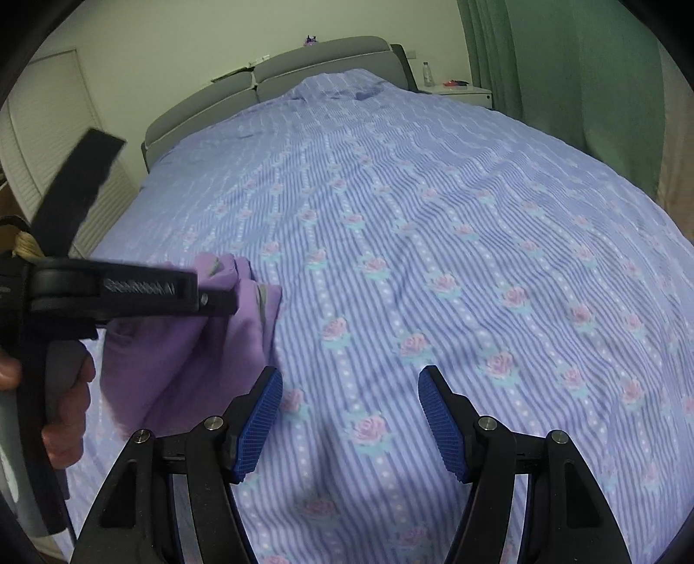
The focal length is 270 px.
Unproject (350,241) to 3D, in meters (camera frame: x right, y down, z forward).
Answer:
(0.000, -0.057, 0.260)

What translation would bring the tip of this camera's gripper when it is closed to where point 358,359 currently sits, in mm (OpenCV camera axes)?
(5, 6, 54)

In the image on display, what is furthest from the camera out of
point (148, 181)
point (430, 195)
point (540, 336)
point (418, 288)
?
point (148, 181)

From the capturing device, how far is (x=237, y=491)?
0.132 m

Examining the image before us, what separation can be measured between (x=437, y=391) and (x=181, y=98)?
2147 mm

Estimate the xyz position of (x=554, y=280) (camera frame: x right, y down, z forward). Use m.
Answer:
(0.173, -0.015, 0.176)

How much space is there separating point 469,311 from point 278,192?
326 millimetres

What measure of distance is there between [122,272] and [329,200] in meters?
0.279

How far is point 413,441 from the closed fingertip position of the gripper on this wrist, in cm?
6.4

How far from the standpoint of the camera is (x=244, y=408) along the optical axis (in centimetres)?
8.0

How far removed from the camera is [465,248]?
219 mm

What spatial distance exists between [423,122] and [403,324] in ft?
1.649

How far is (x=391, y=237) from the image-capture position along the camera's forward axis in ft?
0.819

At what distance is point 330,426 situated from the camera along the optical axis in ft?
0.518

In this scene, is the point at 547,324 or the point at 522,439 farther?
the point at 547,324

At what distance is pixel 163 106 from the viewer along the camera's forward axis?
115.1 cm

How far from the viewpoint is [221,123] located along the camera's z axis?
42.22 inches

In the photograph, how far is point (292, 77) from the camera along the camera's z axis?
3.602ft

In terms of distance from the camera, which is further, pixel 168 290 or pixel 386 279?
pixel 386 279

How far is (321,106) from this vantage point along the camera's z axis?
2.596 ft

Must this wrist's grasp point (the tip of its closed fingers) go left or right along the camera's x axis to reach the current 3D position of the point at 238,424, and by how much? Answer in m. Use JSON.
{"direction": "left", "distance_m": 0.036}

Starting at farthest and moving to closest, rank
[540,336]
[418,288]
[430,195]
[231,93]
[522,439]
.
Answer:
[231,93]
[430,195]
[418,288]
[540,336]
[522,439]

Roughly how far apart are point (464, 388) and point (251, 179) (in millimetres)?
479

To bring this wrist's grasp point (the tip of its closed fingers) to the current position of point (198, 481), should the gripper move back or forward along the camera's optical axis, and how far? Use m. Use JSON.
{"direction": "back", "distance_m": 0.083}

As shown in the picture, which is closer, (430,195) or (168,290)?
(168,290)

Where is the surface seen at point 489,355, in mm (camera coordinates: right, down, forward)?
(95, 39, 161)

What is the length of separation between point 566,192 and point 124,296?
41.5 centimetres
